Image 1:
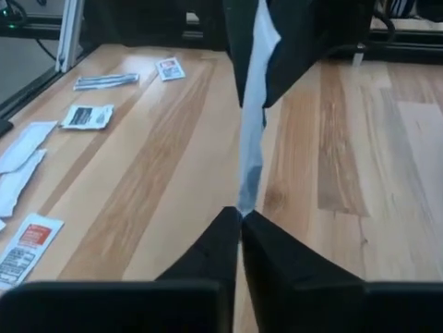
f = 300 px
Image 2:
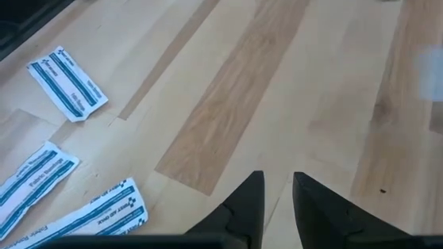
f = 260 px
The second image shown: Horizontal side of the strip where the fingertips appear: right
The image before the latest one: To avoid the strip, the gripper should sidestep right.
